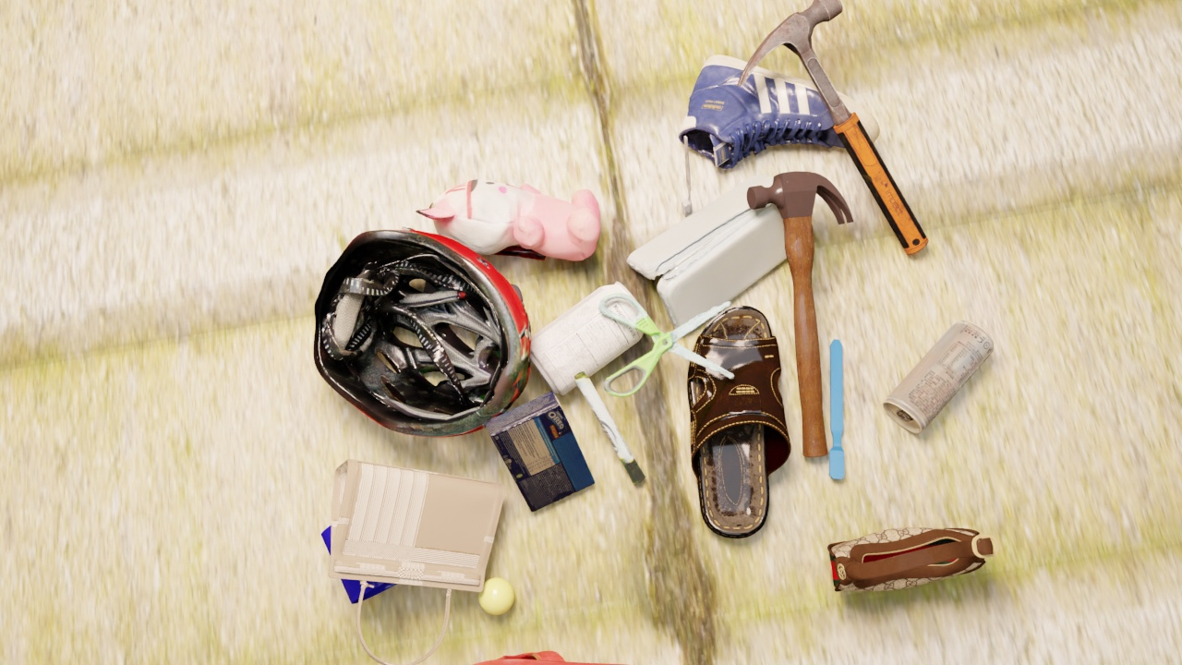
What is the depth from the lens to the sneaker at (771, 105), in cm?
103.2
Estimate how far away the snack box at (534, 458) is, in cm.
93.0
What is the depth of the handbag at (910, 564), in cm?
88.4
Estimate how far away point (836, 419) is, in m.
0.983
